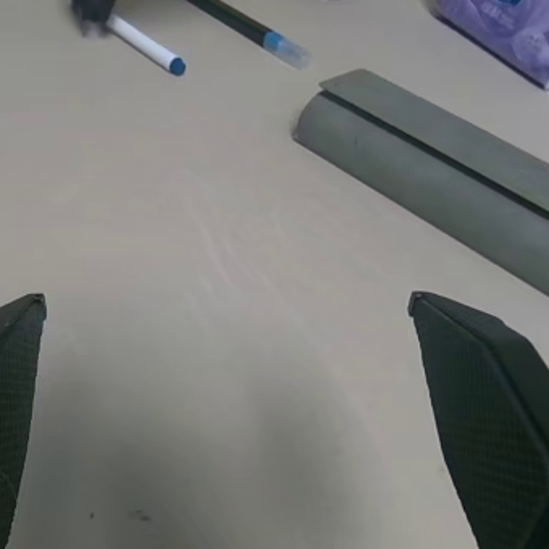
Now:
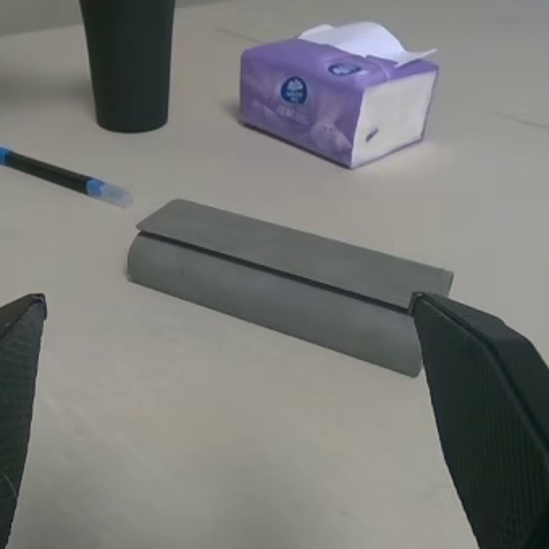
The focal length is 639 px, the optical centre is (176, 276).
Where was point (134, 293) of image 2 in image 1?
[296, 155]
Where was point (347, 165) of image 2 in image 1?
[542, 85]
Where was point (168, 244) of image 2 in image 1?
[348, 111]
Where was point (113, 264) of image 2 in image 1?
[279, 122]
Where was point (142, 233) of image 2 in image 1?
[324, 92]
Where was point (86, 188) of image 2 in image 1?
[263, 40]
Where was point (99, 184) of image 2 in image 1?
[278, 39]
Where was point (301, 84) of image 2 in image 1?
out of view
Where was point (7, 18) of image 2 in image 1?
out of view
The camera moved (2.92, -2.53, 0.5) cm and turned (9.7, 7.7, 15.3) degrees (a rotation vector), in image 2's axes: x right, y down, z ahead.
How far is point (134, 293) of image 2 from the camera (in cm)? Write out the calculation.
Match in image 1: (296, 155)
Lens distortion: small
Without the rotation = (296, 155) rotated by (-9.7, -7.7, -15.3) degrees = (187, 249)
Parallax in x = 187 − 134 = 53 px
Pixels from centre = 187 − 176 = 11 px
Depth = (focal length × move right − pixels from centre × move ahead) / parallax = (639 × 2.92 − 11 × 0.5) / 53 = (1865.88 − 5.5) / 53 = 1860.38 / 53 = 35.1 cm
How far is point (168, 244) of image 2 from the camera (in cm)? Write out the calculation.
Match in image 1: (348, 111)
Lens distortion: small
Without the rotation = (348, 111) rotated by (-9.7, -7.7, -15.3) degrees = (223, 198)
Parallax in x = 223 − 168 = 55 px
Pixels from centre = 223 − 176 = 47 px
Depth = (focal length × move right − pixels from centre × move ahead) / parallax = (639 × 2.92 − 47 × 0.5) / 55 = (1865.88 − 23.5) / 55 = 1842.38 / 55 = 33.5 cm
